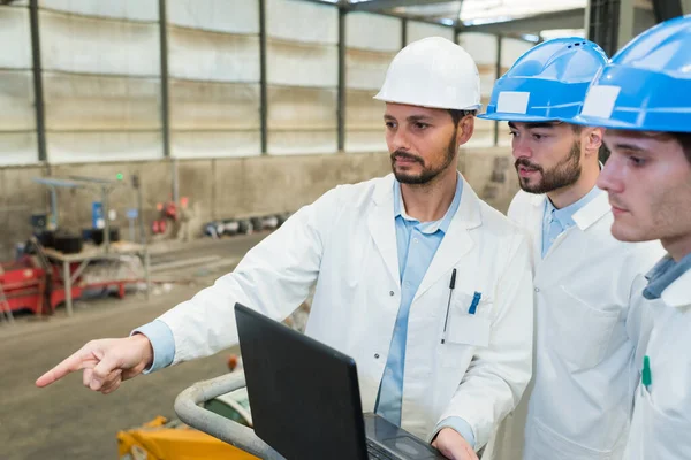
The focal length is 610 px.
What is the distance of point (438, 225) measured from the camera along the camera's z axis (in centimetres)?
194

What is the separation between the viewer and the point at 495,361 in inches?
71.6

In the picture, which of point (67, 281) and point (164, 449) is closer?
point (164, 449)

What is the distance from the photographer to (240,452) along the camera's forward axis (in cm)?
261

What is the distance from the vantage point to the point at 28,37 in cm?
877

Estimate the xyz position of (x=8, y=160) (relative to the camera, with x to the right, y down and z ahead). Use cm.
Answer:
(-490, -101, 881)

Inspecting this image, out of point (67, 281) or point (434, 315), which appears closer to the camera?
point (434, 315)

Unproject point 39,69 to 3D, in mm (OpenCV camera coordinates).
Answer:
(-4497, -2363, 8906)

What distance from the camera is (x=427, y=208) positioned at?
1.97 m

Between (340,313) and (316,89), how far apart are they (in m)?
11.2

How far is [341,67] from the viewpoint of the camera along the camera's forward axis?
12922mm

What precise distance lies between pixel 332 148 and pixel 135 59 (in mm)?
4663

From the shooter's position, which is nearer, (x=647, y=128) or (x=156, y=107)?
(x=647, y=128)

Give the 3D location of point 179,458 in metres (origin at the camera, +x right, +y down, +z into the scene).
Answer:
(-0.76, 1.04, 2.77)

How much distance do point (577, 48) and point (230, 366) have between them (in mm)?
3118

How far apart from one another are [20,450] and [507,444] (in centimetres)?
357

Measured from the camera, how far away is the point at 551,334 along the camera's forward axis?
6.56 ft

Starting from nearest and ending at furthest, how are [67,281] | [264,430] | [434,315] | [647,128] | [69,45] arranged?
1. [647,128]
2. [264,430]
3. [434,315]
4. [67,281]
5. [69,45]

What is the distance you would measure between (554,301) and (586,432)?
454mm

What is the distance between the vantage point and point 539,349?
80.0 inches

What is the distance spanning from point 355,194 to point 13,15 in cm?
855

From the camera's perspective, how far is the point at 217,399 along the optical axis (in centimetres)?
326

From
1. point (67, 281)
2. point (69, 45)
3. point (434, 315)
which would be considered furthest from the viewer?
point (69, 45)
